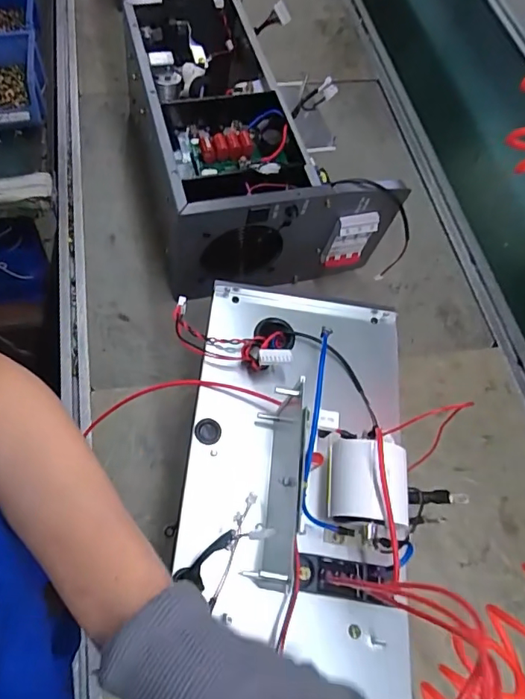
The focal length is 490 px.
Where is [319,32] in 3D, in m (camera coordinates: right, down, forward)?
(0.111, -0.672, 1.035)

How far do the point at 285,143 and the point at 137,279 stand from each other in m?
0.28

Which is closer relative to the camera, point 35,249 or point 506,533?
point 506,533

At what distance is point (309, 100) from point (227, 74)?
204 millimetres

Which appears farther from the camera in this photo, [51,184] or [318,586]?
[51,184]

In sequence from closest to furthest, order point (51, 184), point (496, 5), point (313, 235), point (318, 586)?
point (318, 586) < point (313, 235) < point (51, 184) < point (496, 5)

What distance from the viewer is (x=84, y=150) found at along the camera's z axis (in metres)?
0.83

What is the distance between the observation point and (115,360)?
0.67m

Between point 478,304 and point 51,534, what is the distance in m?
0.73

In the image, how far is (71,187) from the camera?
0.79 meters

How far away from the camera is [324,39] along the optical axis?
3.367 ft

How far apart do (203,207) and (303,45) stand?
662 millimetres

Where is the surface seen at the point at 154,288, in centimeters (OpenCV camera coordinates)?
(-16.7, -9.5, 71.8)

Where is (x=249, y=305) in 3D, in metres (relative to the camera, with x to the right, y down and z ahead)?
(-0.019, -0.051, 0.541)

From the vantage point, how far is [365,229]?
0.66 meters

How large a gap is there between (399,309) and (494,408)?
188 millimetres

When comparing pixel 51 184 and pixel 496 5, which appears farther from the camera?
pixel 496 5

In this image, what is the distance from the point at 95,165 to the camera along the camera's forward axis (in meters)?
0.83

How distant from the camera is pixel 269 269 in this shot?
71.2cm

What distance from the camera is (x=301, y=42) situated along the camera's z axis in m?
1.00

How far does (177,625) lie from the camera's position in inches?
8.81

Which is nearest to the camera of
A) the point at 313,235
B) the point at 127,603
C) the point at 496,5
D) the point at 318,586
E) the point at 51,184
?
the point at 127,603

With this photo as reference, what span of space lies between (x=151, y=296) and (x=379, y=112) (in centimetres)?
60.9
